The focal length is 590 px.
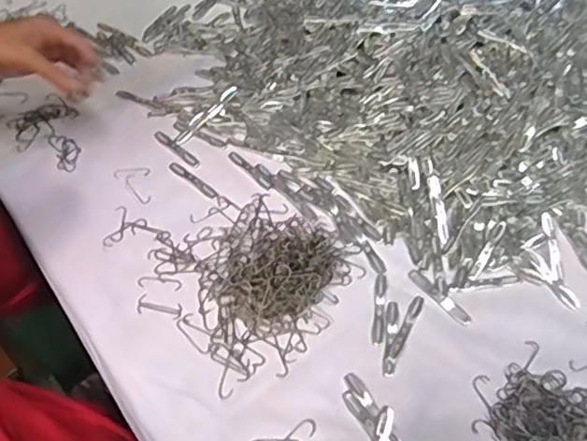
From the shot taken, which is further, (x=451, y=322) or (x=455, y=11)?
(x=455, y=11)

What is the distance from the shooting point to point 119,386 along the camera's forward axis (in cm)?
50.4

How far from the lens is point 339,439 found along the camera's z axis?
0.47 metres

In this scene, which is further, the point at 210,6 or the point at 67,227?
the point at 210,6

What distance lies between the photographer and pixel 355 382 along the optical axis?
1.629 feet

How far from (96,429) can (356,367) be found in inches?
13.08

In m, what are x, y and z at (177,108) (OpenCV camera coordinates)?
(-0.135, -0.129, 0.685)

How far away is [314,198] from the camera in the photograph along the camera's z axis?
1.997 feet

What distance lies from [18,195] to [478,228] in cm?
46.9

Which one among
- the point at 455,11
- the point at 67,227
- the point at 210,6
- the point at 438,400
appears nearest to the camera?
the point at 438,400

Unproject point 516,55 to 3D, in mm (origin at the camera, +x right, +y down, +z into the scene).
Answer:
(240, -178, 638)

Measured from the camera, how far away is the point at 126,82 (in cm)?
71.8

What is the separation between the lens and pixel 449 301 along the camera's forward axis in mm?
539

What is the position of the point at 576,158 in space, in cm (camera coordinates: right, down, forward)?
(29.6, -6.5, 62.1)

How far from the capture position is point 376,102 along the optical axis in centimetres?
64.6

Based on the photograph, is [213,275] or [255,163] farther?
[255,163]

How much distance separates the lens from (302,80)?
0.68 metres

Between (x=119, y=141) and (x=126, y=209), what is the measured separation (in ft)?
0.32

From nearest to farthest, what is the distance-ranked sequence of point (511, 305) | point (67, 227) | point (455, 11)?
1. point (511, 305)
2. point (67, 227)
3. point (455, 11)

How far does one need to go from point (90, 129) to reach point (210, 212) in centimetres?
19.1

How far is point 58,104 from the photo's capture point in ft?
2.28

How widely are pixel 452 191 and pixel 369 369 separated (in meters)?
0.20

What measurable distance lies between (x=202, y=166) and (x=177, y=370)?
23.0 cm
